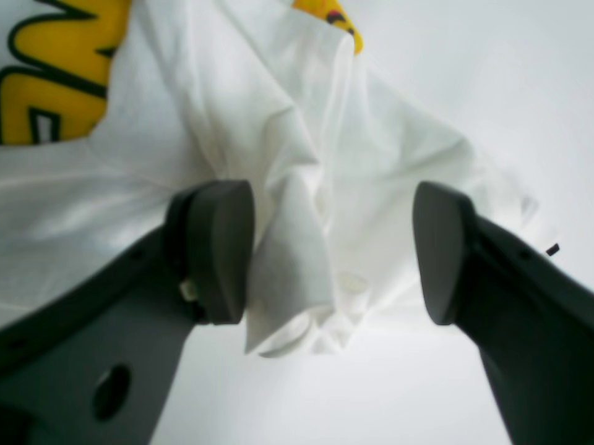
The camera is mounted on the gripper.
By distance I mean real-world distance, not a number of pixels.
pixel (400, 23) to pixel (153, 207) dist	16.9 centimeters
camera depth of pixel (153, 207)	15.1 centimeters
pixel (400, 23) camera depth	19.2 centimeters
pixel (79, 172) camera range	14.9 centimeters
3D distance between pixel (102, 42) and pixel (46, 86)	3.2 centimeters
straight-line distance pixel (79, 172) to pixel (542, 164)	27.1 centimeters
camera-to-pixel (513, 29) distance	20.3 centimeters
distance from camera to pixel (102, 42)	15.9 centimeters
